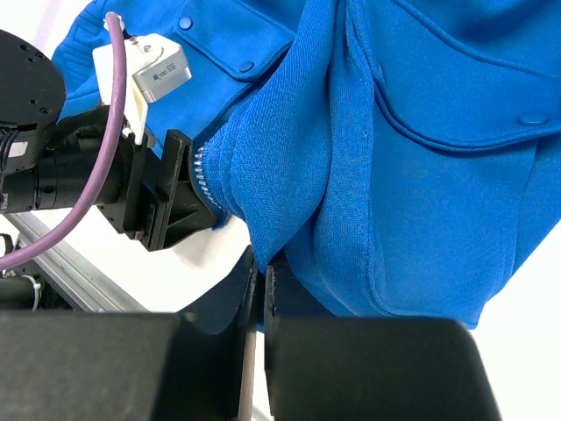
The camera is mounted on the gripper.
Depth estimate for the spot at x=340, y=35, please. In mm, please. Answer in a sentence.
The estimated depth of the spot at x=340, y=35 from the camera is 149 mm.
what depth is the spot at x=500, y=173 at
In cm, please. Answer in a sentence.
The depth of the spot at x=500, y=173 is 21.3 cm.
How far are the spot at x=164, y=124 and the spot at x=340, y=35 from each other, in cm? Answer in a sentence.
As the crow flies, the spot at x=164, y=124 to the spot at x=340, y=35 is 28.6 cm.
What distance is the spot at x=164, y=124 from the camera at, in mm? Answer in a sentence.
In camera coordinates, the spot at x=164, y=124 has a depth of 387 mm.
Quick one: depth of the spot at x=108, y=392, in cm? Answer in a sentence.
From the viewpoint of this photo, the spot at x=108, y=392 is 2.9 cm away.
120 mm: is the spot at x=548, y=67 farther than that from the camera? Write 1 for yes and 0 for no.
1
